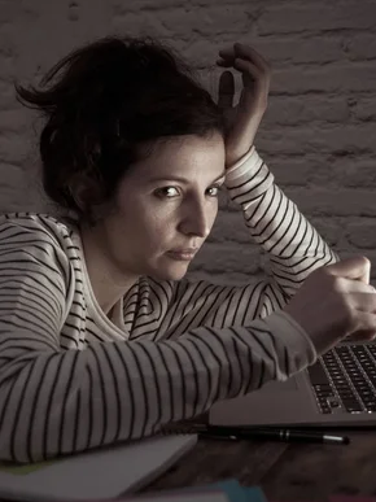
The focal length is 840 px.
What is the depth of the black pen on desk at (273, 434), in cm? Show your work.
Opposite edges: (199, 432), (348, 437)
Real size ≈ 15.7 cm
Size in pixels = sqrt((348 - 199)^2 + (437 - 432)^2) = 149 px
Depth = focal length * real size / size in pixels = 840 * 15.7 / 149 = 88.5 cm
